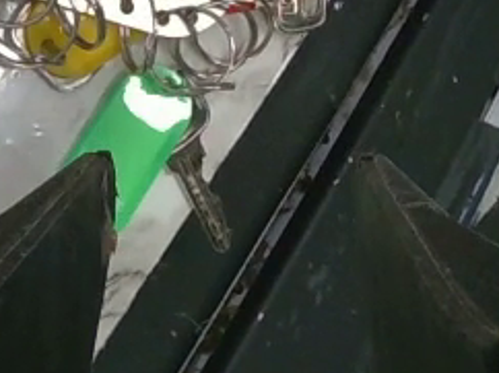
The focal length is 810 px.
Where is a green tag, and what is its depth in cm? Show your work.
Pixel: (141, 122)
Edge pixels: (89, 123), (162, 170)
Size in pixels = sqrt((162 - 89)^2 + (170 - 123)^2) = 87 px
Real size ≈ 2.3 cm
Depth = focal length * real size / size in pixels = 810 * 2.3 / 87 = 21.4 cm
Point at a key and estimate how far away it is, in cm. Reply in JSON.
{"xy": [186, 163], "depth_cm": 22.0}
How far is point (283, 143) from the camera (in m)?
0.245
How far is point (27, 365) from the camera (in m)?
0.095
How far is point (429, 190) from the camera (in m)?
0.282
